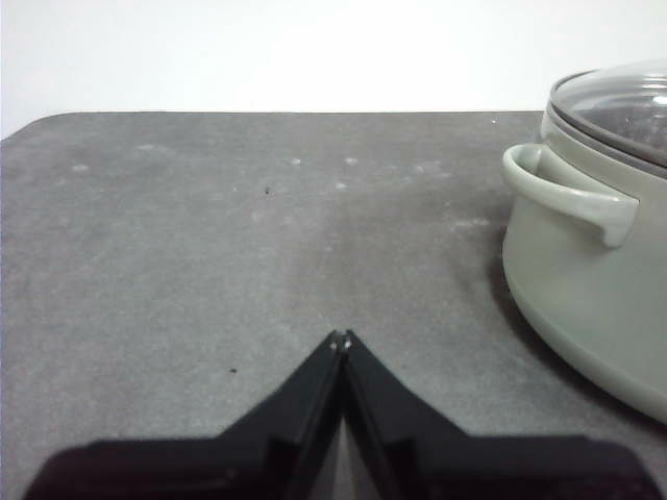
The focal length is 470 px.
Give the depth of the surface at x=277, y=148 relative to the camera. No need to be exact.
Answer:
587 millimetres
From where this photo was taken, how far away is the pot at x=588, y=281? No need to be exact.
Answer:
230 millimetres
Which is further into the scene, the surface at x=38, y=83 or the surface at x=207, y=159?
Answer:
the surface at x=38, y=83
